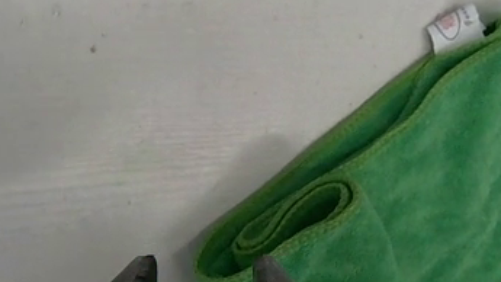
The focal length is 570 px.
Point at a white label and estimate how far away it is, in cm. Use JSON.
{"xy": [458, 28], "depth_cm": 26.5}
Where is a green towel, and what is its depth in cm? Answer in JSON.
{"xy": [429, 207], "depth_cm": 28.0}
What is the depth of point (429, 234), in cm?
28.5
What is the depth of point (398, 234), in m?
0.277
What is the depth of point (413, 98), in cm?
26.5
